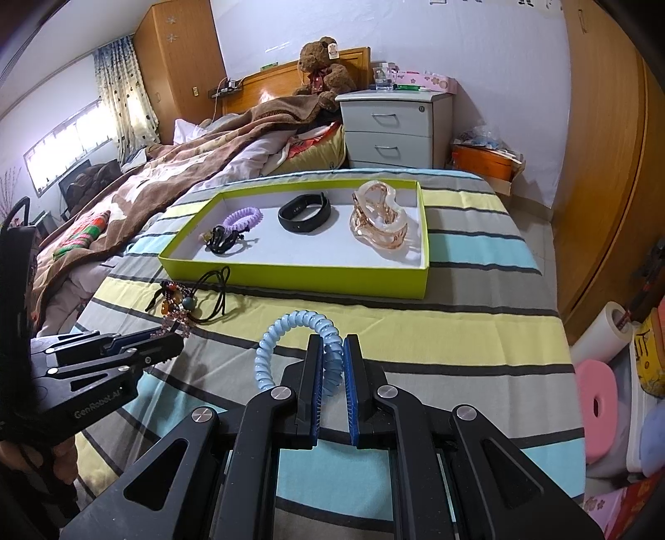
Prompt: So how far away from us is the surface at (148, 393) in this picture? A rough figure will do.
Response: 6 inches.

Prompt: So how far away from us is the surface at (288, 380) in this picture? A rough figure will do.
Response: 4 inches.

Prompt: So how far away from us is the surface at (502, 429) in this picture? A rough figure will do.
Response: 4 inches.

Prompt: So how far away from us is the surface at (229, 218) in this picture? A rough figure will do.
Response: 13 inches.

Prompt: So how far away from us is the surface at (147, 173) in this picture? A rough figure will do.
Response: 48 inches.

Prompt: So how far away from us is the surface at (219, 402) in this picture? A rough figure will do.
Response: 6 inches.

